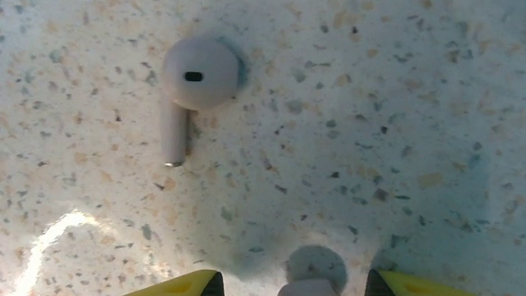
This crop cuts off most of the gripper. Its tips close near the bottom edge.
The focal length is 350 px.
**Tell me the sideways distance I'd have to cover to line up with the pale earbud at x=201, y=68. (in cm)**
2 centimeters to the left

